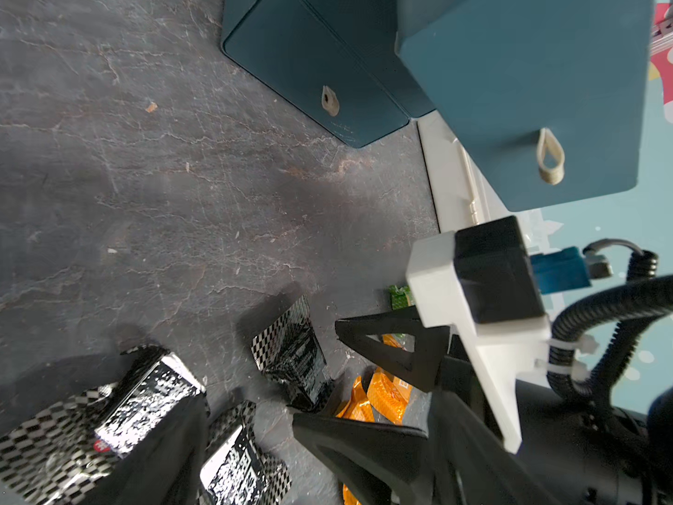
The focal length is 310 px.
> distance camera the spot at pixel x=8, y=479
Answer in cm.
About 11.2 cm.
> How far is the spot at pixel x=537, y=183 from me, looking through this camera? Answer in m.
About 0.209 m.
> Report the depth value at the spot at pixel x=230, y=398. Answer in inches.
About 7.6 in.
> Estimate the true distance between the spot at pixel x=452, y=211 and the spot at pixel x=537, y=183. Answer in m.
About 0.338 m.
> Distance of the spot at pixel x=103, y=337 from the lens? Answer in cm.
About 14.6 cm.
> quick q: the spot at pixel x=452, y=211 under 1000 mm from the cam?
Yes.
